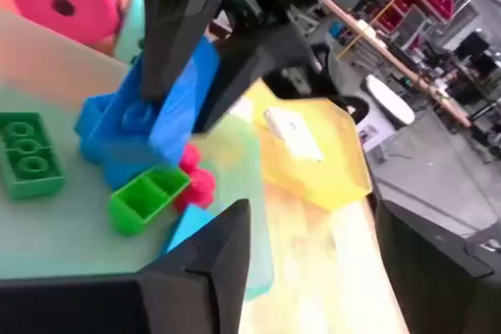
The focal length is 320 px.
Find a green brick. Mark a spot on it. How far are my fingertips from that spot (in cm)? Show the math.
Where the fingertips would meet: pixel (317, 215), depth ≈ 10.9 cm
Green brick: pixel (32, 172), depth ≈ 22.0 cm
Ahead = object depth − fingertip depth = 22.0 − 10.9 = 11.1 cm
Right of the fingertips ≈ -18.8 cm
Down from the fingertips ≈ -1.1 cm
Distance = √(ahead² + right² + down²) = √(11.1² + (-18.8)² + (-1.1)²) = 21.9 cm
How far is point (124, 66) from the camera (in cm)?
27.3
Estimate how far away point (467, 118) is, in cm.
265.5
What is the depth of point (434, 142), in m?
4.46
